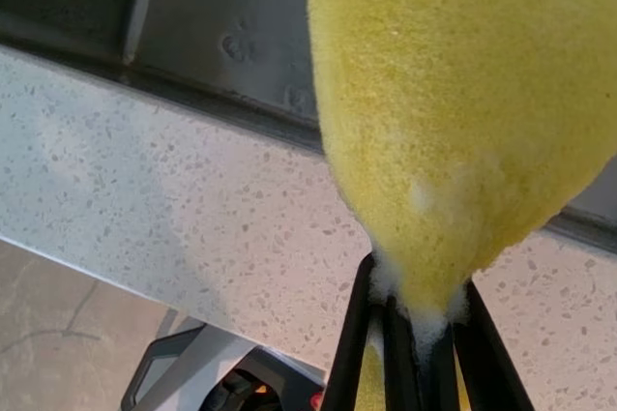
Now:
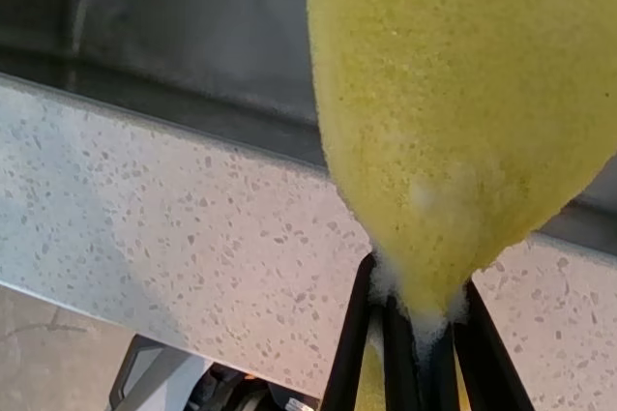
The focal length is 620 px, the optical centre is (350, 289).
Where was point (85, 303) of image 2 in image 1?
[140, 283]
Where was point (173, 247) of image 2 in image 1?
[228, 234]
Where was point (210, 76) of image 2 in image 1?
[254, 90]
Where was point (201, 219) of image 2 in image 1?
[256, 209]
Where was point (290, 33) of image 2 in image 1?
hidden
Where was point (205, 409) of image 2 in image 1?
out of view
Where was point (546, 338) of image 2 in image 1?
[572, 333]
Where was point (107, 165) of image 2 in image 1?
[172, 157]
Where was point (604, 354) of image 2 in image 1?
out of view
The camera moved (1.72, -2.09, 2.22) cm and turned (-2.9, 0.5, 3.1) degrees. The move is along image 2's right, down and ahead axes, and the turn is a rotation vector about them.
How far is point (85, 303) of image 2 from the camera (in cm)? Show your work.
In image 1: (140, 283)
Lens distortion: small
With the camera's turn undone = (140, 283) rotated by (2.9, -0.5, -3.1) degrees = (133, 263)
Shift in x = 133 - 85 = 48 px
Pixels from centre = 133 - 350 = -217 px
Depth = (focal length * move right - pixels from centre * move ahead) / shift = (620 * 1.72 - (-217) * 2.22) / 48 = (1066.4 - (-481.74)) / 48 = 1548.14 / 48 = 32.3 cm
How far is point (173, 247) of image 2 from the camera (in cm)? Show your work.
In image 1: (228, 234)
Lens distortion: small
With the camera's turn undone = (228, 234) rotated by (2.9, -0.5, -3.1) degrees = (218, 209)
Shift in x = 218 - 173 = 45 px
Pixels from centre = 218 - 350 = -132 px
Depth = (focal length * move right - pixels from centre * move ahead) / shift = (620 * 1.72 - (-132) * 2.22) / 45 = (1066.4 - (-293.04)) / 45 = 1359.44 / 45 = 30.2 cm
